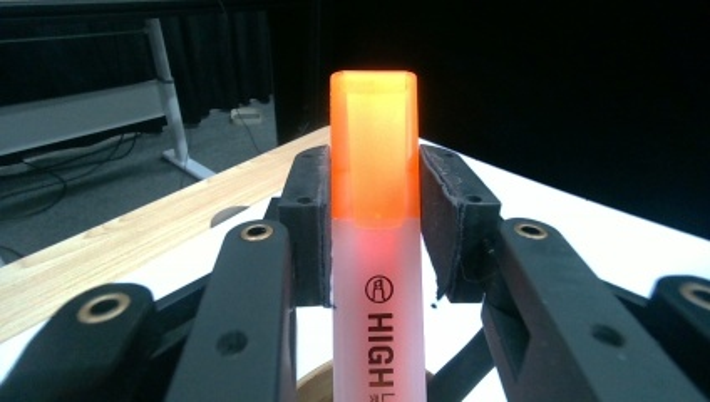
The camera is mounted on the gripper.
The estimated distance from the orange highlighter at pixel 374,252 to point 685,195 is seventy-one centimetres.
A string stretched from point 283,103 to point 580,288 would measure one hundred thirty-four centimetres.
Between the orange highlighter at pixel 374,252 and point 685,195, the one lying at greater depth is point 685,195.
From point 218,166 to point 260,293 it is one hundred seventy-nine centimetres.
The depth of point 267,247 is seven centimetres.
The depth of point 380,297 is ten centimetres.
